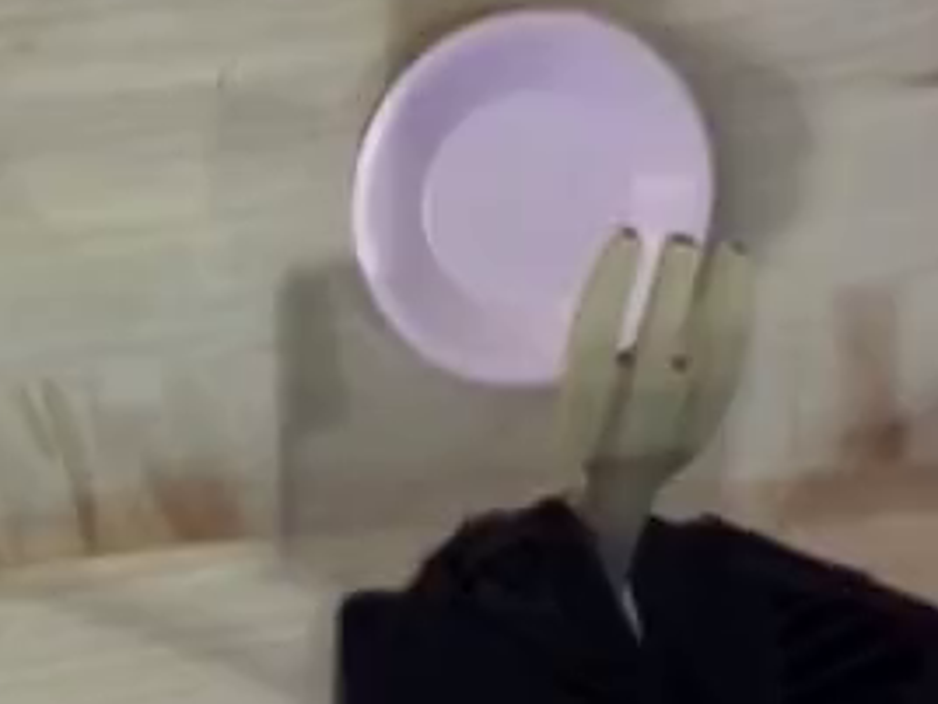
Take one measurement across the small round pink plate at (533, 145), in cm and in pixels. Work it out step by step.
Physical size ~ 7.9 cm
Opposite edges: (386, 314), (657, 55)
Size in pixels = sqrt((657 - 386)**2 + (314 - 55)**2) = 375 px
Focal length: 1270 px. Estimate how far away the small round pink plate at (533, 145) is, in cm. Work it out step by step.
Depth = focal length * physical size / size in pixels = 1270 * 7.9 / 375 = 26.8 cm
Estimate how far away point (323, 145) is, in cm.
28.1
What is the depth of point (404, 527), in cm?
31.1
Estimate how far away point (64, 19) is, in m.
0.269
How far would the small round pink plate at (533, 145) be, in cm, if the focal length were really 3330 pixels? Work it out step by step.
Depth = focal length * physical size / size in pixels = 3330 * 7.9 / 375 = 70.2 cm
